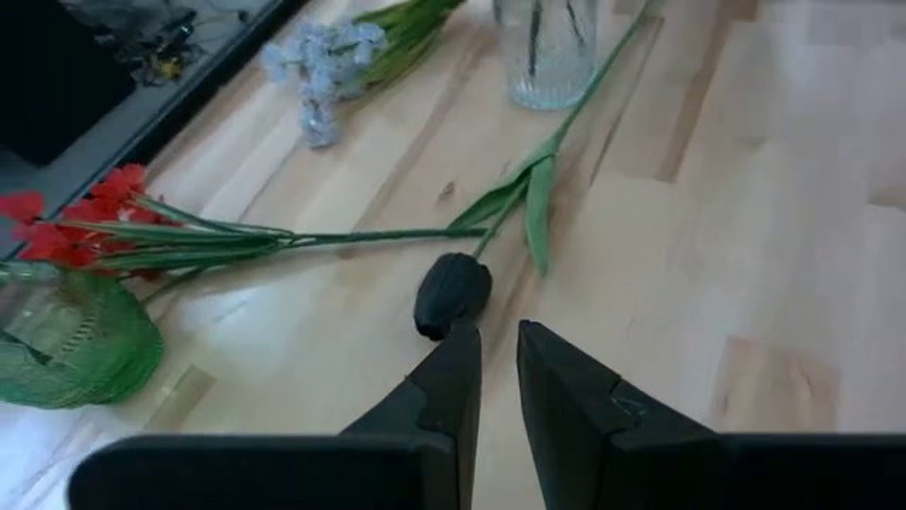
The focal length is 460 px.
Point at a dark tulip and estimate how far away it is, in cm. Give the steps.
Pixel: (450, 296)
Edge pixels: (428, 338), (473, 258)
Size in the image = √((473 − 428)² + (338 − 258)²) = 92 px
Real size ≈ 4.6 cm
Depth = focal length × real size / size in the image = 460 × 4.6 / 92 = 23.0 cm
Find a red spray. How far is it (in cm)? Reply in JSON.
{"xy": [71, 228], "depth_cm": 29.0}
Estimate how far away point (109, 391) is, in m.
0.25
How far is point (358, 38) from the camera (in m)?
0.36
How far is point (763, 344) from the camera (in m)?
0.20
